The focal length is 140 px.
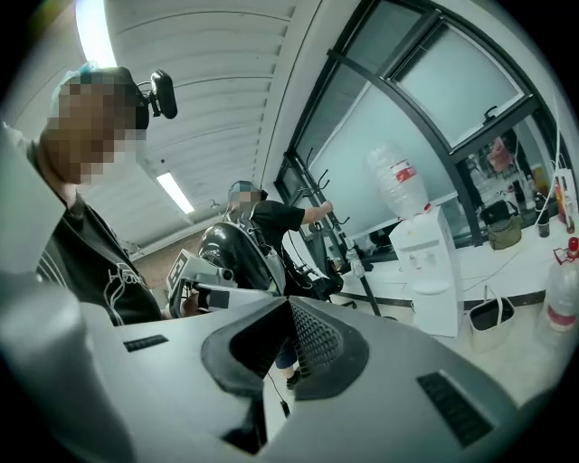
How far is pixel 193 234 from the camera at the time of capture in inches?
125.85

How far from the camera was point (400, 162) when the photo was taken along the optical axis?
0.559 metres

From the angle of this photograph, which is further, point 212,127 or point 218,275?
point 212,127

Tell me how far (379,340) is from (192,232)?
13.165 feet

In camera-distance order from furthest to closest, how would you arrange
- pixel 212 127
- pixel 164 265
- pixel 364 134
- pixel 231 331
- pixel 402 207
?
pixel 164 265, pixel 212 127, pixel 364 134, pixel 402 207, pixel 231 331

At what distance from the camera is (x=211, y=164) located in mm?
2030

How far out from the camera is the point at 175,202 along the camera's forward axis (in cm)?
185.7

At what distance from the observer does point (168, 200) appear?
2.059m

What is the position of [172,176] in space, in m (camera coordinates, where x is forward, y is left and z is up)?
(1.408, 1.552, 0.698)

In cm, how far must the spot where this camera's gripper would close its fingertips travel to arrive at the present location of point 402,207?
81.6

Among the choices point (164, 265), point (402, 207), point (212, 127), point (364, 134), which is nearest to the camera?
point (402, 207)

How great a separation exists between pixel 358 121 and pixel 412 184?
38.77 inches

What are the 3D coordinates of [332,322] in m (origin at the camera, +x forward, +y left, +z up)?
(0.067, -0.024, -0.053)

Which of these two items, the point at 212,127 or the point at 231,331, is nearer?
the point at 231,331

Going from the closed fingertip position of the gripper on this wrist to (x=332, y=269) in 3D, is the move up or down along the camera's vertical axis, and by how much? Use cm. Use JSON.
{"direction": "down", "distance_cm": 37.9}

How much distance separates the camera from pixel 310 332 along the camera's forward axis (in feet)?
0.247

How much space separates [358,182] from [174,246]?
13.928ft

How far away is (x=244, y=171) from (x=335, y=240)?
228.6 centimetres

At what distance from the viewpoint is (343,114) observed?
1181 mm

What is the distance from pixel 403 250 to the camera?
2.161ft

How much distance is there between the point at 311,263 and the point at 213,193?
2673mm

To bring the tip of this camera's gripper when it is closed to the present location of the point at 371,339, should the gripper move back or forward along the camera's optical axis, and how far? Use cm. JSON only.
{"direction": "back", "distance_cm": 5.9}

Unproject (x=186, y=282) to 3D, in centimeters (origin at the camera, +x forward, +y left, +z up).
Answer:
(15.2, 13.9, -7.2)

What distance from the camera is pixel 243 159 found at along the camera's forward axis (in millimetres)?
2365

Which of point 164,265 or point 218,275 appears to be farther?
point 164,265

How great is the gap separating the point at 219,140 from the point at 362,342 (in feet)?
7.898

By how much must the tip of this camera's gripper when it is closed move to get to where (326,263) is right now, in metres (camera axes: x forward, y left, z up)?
(1.254, -0.386, -0.302)
